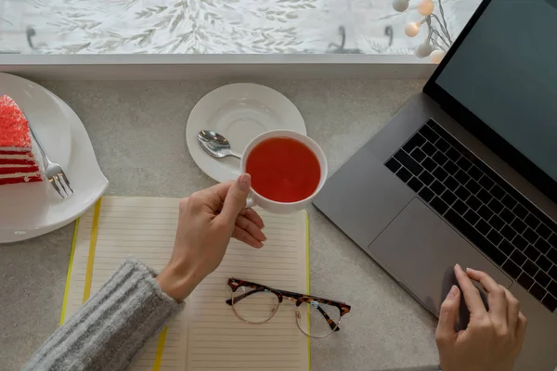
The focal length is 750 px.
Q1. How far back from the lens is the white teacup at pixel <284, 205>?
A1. 79 centimeters

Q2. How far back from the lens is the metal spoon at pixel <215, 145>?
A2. 91 centimeters

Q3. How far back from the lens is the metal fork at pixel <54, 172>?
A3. 87 centimeters

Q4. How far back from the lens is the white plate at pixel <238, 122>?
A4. 94 centimeters

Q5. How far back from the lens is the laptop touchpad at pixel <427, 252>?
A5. 90 centimeters

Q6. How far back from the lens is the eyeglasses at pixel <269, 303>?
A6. 87 centimeters

